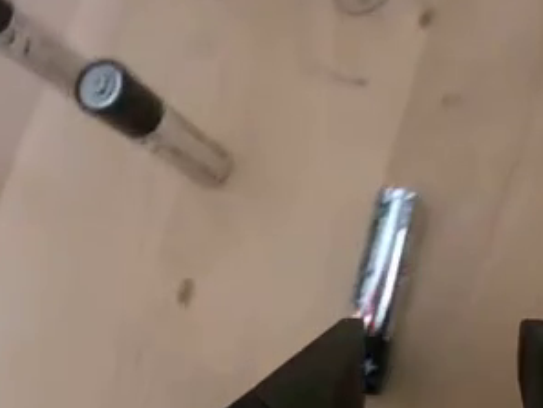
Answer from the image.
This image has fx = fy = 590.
Seen from the camera, pixel [291, 310] lies at a depth of 134 millimeters.
Looking through the camera, pixel [362, 176] is about 137 millimeters away.
The segment joining pixel [289, 28] and pixel [236, 8] has a length of 16 millimeters.
Looking through the camera, pixel [540, 154] is about 125 millimeters away.
Relative to the camera, pixel [205, 42] sits at a depth of 160 millimeters.
The picture puts pixel [267, 209] at a depth of 142 millimeters.
Pixel [236, 8] appears at a camera distance of 160 millimeters.
The camera's distance to pixel [289, 28] comes out to 154 millimeters.
